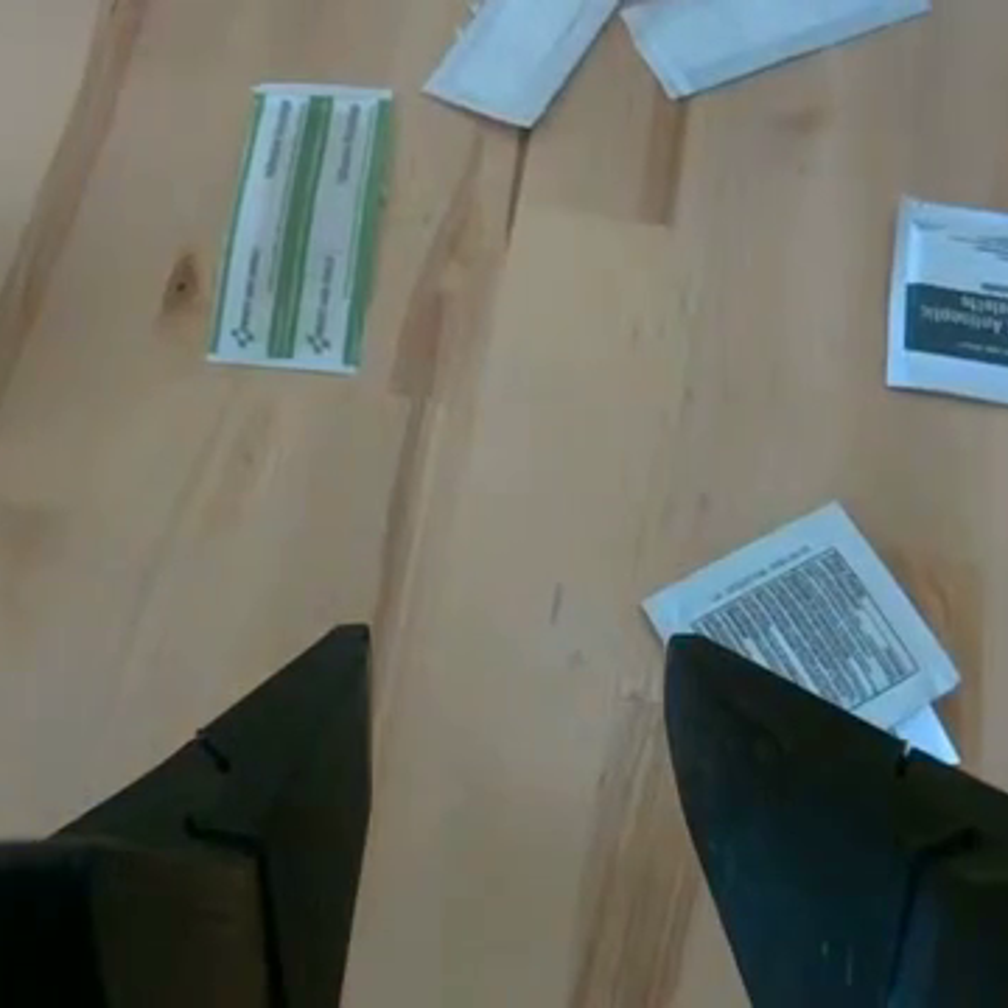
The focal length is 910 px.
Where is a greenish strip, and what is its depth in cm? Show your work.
Position in the image: (303, 186)
Edge pixels: (234, 216), (372, 237)
Size in the image = √((372 − 234)² + (237 − 216)²) = 140 px
Physical size ≈ 3.9 cm
Distance = focal length × physical size / size in the image = 910 × 3.9 / 140 = 25.4 cm
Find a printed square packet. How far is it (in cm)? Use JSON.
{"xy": [810, 623], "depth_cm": 21.3}
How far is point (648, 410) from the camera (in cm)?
23.2
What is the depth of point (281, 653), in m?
0.21
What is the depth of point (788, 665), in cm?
21.0
